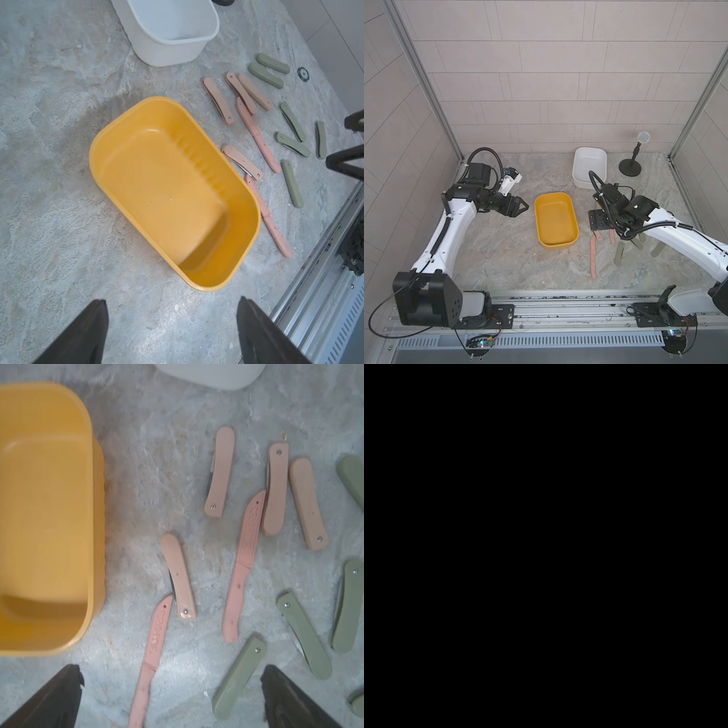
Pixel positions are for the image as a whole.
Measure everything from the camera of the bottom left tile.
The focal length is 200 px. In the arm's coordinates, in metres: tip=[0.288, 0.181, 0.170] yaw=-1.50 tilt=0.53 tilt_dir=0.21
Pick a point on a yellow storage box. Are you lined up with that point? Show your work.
Yellow storage box: at (12, 647)
Spot straight below the gripper: (182, 607)
Gap right in the picture ~ -0.172 m
Gap up in the picture ~ -0.032 m
Picture right, in the arm's axes = (cos(yaw), sin(yaw)) = (cos(-1.50), sin(-1.50)) = (0.071, -0.997)
Picture up, in the arm's axes = (-sin(yaw), cos(yaw)) = (0.997, 0.071)
Move = gap right * picture right + gap up * picture up = -0.172 * (0.071, -0.997) + (-0.032) * (0.997, 0.071) = (-0.044, 0.169) m
Goal = tip + move = (0.288, 0.181) + (-0.044, 0.169) = (0.244, 0.350) m
Length of the move = sqrt((-0.044)**2 + 0.169**2) = 0.175 m
Lined up (within 0.02 m)? 0.175 >= 0.02, so no
